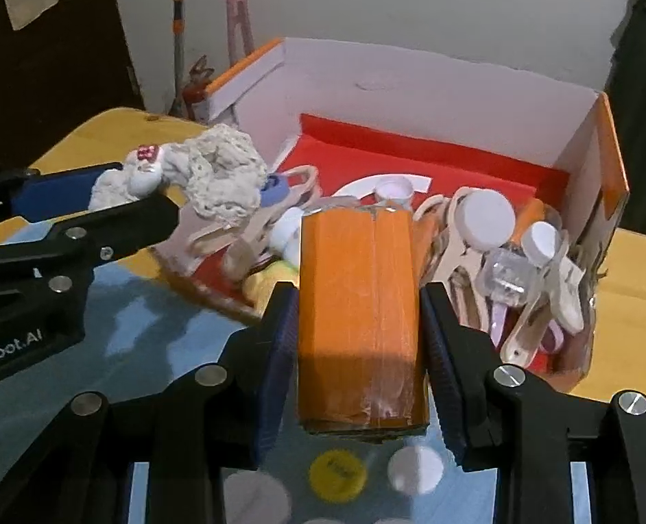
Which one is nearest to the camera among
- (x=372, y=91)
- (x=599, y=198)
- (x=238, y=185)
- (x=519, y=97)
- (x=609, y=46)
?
(x=238, y=185)

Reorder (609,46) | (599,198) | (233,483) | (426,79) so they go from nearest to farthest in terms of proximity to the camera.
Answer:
1. (233,483)
2. (599,198)
3. (426,79)
4. (609,46)

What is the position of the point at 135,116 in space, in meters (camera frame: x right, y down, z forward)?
(-0.249, -0.180, 0.492)

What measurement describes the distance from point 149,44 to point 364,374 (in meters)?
1.777

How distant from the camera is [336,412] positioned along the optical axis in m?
0.099

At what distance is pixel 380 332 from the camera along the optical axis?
108 mm

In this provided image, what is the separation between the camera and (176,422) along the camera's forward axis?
70mm

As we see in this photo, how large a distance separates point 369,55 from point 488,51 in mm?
894

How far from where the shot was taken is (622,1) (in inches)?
28.10

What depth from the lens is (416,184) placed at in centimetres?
35.3

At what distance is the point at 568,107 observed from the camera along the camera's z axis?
0.267 m

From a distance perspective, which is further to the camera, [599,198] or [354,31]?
[354,31]

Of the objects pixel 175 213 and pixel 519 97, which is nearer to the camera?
pixel 175 213

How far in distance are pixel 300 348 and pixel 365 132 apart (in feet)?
0.969

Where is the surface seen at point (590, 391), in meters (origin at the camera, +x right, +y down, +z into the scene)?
(0.167, 0.091, 0.224)

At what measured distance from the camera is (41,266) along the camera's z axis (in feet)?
0.344

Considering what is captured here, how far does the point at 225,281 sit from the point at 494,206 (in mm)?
181

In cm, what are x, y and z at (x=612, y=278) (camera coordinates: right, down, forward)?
(22.3, 2.2, 27.6)

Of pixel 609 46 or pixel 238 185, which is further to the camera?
pixel 609 46

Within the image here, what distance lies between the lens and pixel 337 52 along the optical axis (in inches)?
12.68

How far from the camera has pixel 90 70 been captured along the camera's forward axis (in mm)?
1383

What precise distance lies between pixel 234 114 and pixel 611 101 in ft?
3.453

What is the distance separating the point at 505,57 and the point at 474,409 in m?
1.179
